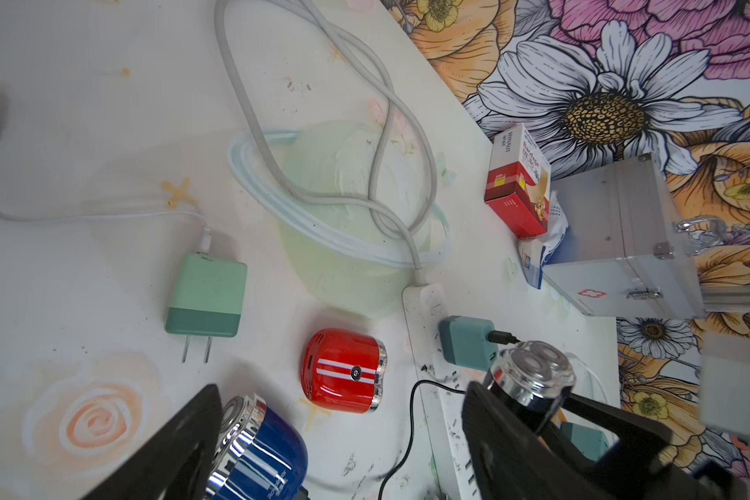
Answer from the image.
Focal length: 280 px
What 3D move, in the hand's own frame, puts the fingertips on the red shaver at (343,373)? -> 0.1 cm left / 9.1 cm down / 8.5 cm forward.
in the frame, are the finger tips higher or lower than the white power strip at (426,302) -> Lower.
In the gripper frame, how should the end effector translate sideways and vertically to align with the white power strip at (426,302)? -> 8.3 cm right / 9.3 cm down.
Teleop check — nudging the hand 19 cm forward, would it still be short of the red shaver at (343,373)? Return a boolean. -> False
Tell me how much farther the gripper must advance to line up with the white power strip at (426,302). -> 16.7 cm.
